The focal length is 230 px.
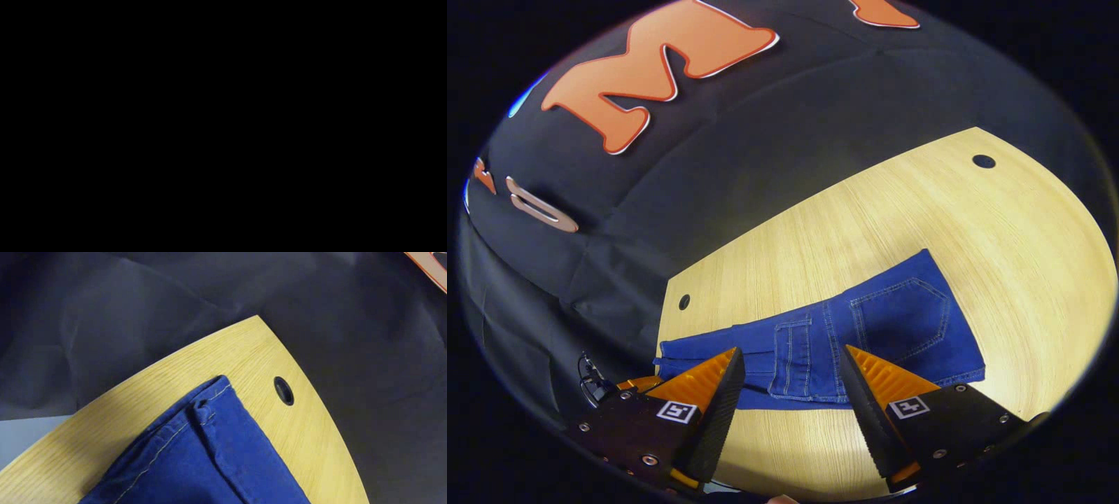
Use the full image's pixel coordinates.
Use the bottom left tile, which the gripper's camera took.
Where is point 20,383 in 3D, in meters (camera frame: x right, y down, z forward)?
(-0.635, -0.035, 0.493)

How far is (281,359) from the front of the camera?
42.7 cm

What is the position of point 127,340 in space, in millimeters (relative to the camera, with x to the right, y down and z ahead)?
(-237, -119, 527)

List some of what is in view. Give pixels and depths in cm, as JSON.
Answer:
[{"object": "jeans", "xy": [185, 488], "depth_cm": 15.7}, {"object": "light wooden table", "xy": [47, 481], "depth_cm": 9.6}]

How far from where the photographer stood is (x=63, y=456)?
11.4 cm

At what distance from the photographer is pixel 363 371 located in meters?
0.382

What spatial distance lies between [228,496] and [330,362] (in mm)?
363

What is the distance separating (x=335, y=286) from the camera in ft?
1.108

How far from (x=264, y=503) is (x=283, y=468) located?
6.5 cm

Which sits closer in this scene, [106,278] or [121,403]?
[121,403]

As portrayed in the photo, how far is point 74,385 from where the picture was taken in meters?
0.599

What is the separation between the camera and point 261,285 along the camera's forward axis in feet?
1.315

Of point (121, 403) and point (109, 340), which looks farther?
point (109, 340)

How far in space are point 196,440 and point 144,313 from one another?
0.405 meters

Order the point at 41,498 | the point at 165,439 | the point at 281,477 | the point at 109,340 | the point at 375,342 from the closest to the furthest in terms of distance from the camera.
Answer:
the point at 41,498 < the point at 165,439 < the point at 281,477 < the point at 375,342 < the point at 109,340

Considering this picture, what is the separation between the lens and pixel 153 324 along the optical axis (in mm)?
510

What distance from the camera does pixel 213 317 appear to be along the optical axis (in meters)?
0.498

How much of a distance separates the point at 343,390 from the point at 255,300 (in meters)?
0.275
